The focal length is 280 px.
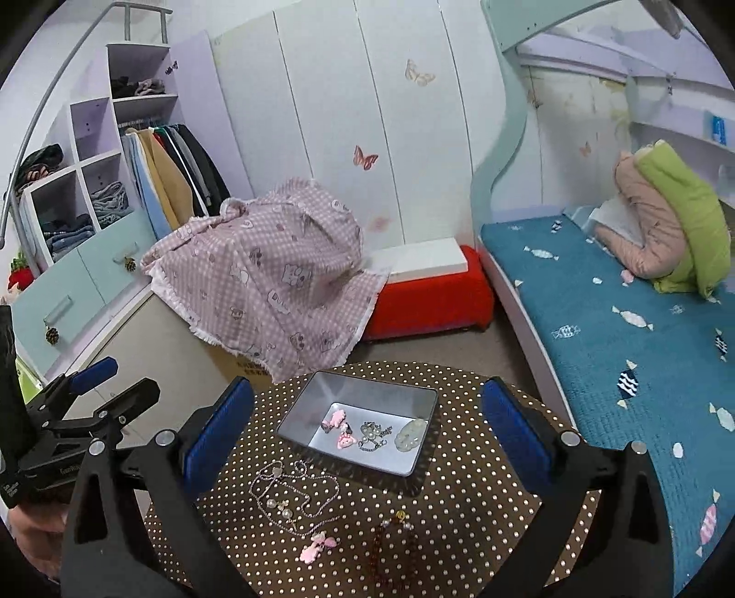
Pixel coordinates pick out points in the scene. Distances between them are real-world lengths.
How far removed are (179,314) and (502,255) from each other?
1308mm

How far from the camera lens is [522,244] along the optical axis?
113.2 centimetres

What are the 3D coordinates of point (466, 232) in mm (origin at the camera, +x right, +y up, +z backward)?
(530, 361, -1431)

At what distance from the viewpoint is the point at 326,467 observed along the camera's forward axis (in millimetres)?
256

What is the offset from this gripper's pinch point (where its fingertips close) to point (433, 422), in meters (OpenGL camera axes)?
(0.064, -0.083, -0.126)

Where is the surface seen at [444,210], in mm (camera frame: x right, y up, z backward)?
(398, 461, -1379)

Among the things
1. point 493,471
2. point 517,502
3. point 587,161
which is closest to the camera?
point 517,502

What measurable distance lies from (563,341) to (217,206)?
150.8 cm

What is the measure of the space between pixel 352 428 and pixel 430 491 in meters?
0.122

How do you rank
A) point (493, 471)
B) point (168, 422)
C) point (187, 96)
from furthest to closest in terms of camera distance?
point (187, 96) > point (168, 422) > point (493, 471)

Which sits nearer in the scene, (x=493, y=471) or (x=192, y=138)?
(x=493, y=471)

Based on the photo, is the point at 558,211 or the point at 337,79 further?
the point at 558,211

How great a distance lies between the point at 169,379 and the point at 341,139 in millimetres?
1296

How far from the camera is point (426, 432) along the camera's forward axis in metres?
0.226

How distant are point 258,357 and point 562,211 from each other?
1.677 metres

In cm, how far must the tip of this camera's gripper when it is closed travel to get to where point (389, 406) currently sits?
19.7

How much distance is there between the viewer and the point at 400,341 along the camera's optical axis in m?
1.452

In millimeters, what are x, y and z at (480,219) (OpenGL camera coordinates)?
(586, 415, -1351)

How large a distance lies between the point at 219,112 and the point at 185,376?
1277 millimetres

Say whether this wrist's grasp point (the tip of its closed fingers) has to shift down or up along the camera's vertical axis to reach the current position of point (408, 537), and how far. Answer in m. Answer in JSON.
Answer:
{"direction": "down", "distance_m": 0.183}

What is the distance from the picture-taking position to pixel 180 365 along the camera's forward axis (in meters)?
0.915

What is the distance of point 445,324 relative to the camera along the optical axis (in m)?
1.339

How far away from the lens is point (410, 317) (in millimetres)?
1327

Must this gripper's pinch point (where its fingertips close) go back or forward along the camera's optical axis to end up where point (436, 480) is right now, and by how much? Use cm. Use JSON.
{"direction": "forward", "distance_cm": 11.0}

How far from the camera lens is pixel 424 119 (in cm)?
113.1

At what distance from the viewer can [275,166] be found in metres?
1.301
